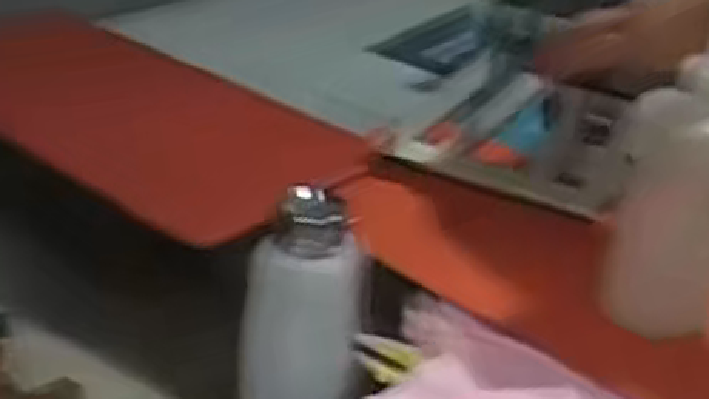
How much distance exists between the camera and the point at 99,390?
64.9 centimetres

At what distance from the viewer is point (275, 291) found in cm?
60.5

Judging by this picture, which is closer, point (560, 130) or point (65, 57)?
point (560, 130)

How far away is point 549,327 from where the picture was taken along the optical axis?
0.69 m

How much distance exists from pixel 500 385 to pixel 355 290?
9.6cm

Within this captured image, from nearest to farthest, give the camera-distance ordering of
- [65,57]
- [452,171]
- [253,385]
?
[253,385]
[452,171]
[65,57]

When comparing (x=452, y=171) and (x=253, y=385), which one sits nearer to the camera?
(x=253, y=385)

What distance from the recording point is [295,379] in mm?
622

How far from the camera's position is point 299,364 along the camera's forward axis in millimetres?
621

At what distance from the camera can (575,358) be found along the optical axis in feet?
2.21

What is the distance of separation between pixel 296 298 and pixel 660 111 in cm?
23.8

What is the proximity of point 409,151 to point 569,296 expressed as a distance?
0.19 m

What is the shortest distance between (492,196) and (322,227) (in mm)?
261

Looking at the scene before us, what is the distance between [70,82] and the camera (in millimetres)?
978

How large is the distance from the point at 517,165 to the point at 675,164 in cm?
20.2

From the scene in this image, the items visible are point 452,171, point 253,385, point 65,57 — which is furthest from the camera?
point 65,57

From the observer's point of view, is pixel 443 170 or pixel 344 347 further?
pixel 443 170

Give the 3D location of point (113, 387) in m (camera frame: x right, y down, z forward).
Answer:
(-0.139, 0.108, 0.656)

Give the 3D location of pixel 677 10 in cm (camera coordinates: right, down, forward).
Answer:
(21.1, -12.4, 74.0)

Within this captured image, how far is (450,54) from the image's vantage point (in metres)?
1.10

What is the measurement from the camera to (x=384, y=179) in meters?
0.84

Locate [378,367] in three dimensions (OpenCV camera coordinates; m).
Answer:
(0.014, 0.098, 0.662)

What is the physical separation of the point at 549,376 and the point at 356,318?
114 mm
